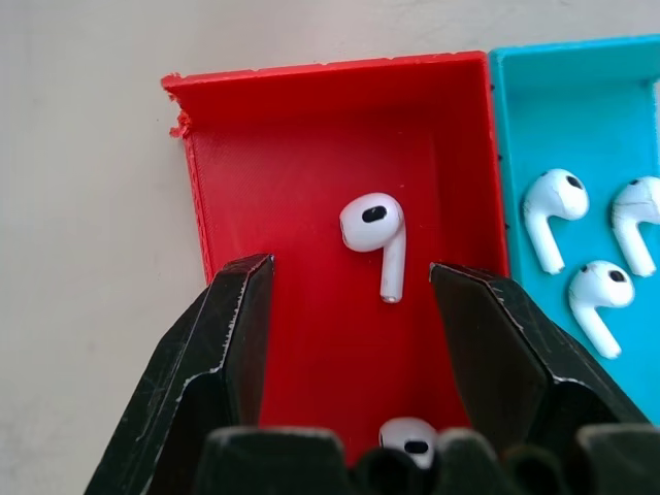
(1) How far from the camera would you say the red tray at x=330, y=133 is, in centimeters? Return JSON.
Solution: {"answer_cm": 10.9}
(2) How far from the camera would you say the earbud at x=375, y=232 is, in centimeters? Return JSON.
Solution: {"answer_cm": 10.3}
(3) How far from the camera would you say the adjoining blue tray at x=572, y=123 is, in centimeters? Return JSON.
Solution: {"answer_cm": 11.4}
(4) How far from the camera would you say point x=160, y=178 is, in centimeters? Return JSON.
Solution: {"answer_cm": 10.7}
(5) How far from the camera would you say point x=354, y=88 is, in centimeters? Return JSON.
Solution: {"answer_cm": 9.5}
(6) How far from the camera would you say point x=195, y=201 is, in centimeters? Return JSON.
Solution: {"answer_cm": 10.8}
